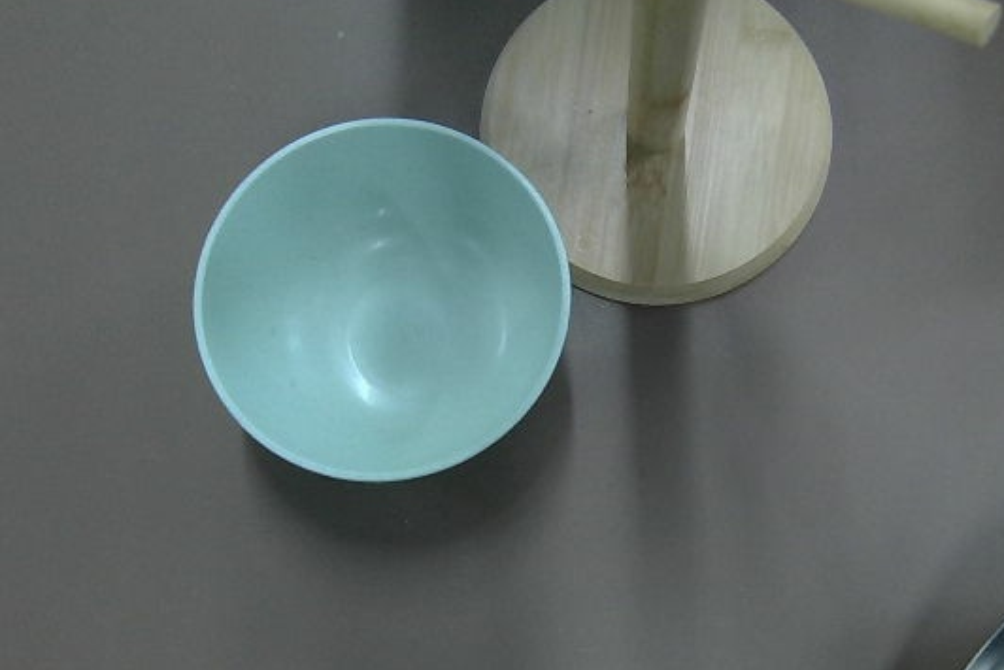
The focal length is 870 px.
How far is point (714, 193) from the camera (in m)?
0.367
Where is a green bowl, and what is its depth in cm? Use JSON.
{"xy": [384, 285], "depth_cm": 36.2}
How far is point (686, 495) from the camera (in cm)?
36.2
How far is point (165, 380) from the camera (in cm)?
36.6
